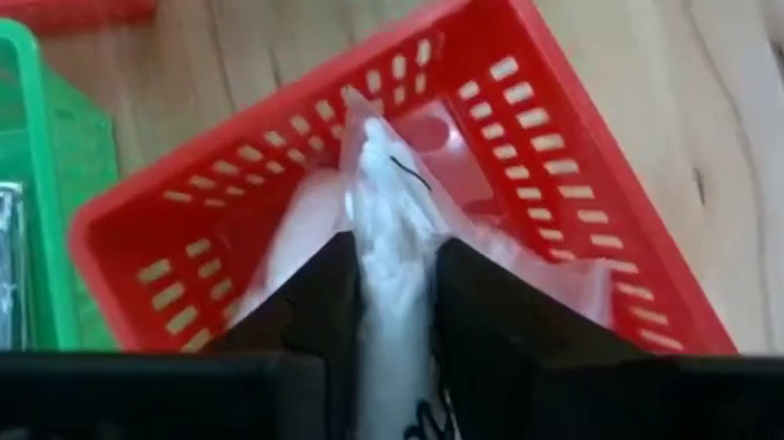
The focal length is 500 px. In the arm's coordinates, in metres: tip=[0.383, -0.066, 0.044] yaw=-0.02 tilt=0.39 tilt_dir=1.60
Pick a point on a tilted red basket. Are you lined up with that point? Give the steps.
Tilted red basket: at (530, 79)
Spot straight below the gripper: (394, 248)
Error right in the picture ≈ 0.031 m
Error up in the picture ≈ 0.038 m
Picture right, in the arm's axes = (cos(yaw), sin(yaw)) = (cos(-0.02), sin(-0.02)) = (1.000, -0.020)
Picture up, in the arm's axes = (-sin(yaw), cos(yaw)) = (0.020, 1.000)
Move = error right × picture right + error up × picture up = 0.031 × (1.000, -0.020) + 0.038 × (0.020, 1.000) = (0.032, 0.037) m
Goal = tip + move = (0.383, -0.066) + (0.032, 0.037) = (0.415, -0.029) m
Distance to move = √(0.032² + 0.037²) = 0.049 m
Lined up (within 0.02 m)? 0.049 ≥ 0.02, so no
